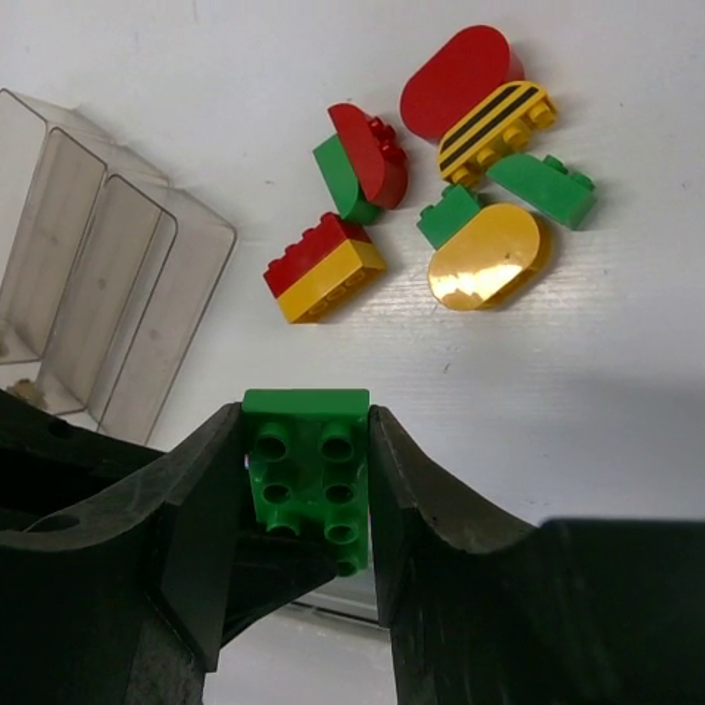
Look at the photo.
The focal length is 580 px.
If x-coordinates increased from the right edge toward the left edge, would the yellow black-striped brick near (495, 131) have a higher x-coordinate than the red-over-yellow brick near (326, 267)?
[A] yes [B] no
[B]
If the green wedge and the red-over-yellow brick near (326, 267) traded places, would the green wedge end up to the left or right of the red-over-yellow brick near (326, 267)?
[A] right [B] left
[B]
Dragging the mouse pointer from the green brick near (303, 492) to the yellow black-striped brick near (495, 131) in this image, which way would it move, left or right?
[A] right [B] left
[A]
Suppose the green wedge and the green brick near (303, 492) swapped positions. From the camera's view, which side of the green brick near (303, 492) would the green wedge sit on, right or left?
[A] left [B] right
[A]
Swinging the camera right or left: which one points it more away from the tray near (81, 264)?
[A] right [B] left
[A]
